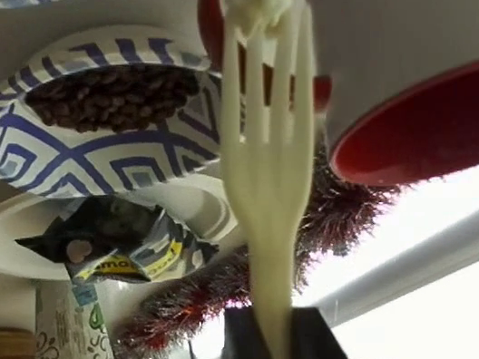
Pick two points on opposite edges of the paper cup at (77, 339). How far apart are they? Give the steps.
Actual size: about 7.1 cm
Opposite edges: (35, 339), (108, 339)
Apparent size = 108 - 35 = 73 px
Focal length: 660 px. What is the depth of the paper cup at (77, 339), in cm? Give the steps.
Depth = focal length * actual size / apparent size = 660 * 7.1 / 73 = 64.2 cm
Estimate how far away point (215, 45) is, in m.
0.222
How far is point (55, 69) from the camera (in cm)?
28.1
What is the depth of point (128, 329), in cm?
89.9
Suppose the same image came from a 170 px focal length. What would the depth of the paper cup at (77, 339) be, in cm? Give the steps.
Depth = focal length * actual size / apparent size = 170 * 7.1 / 73 = 16.5 cm
